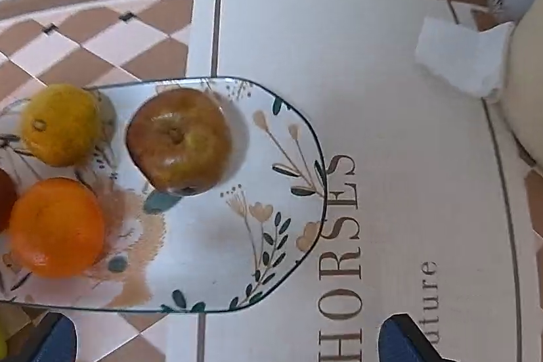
Is the brown mottled apple thinner than 13 cm in width?
Answer: yes
Moving the yellow citrus horizontally to reach the brown mottled apple: right or left?
Answer: right
